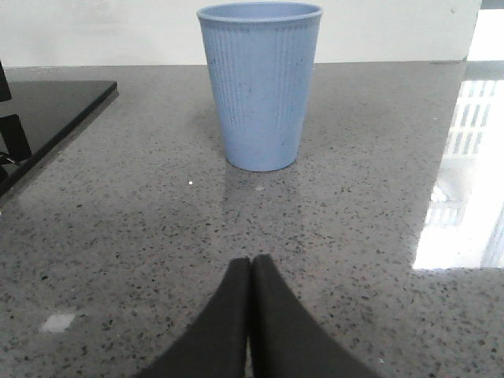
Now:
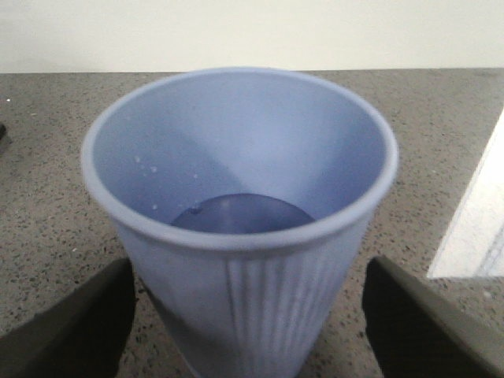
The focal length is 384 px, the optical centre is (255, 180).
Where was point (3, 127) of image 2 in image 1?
[115, 83]
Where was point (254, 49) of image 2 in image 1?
hidden
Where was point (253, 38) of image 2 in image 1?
hidden
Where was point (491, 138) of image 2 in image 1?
[431, 90]
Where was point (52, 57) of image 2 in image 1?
[139, 54]
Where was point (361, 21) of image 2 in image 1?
[346, 28]
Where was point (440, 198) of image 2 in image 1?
[389, 112]
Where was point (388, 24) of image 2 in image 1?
[365, 30]
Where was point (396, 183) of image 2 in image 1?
[363, 107]
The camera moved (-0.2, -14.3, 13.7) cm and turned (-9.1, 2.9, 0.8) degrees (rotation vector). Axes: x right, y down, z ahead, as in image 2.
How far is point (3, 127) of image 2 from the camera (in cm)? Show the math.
Same point in image 1: (115, 83)
Lens distortion: small
Without the rotation = (115, 83) rotated by (9.1, -2.9, -0.8) degrees = (82, 14)
Parallax in y = 14 - 127 = -113 px
Pixels from centre = 14 - 180 = -166 px
Depth = (focal length * move down - pixels from centre * move ahead) / parallax = (384 * (-14.3) - (-166) * 13.7) / (-113) = (-5491.2 - (-2274.2)) / (-113) = -3217 / (-113) = 28.5 cm
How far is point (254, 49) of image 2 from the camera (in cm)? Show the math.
Same point in image 1: hidden, so can't triangulate
Estimated depth ≈ 36.3 cm
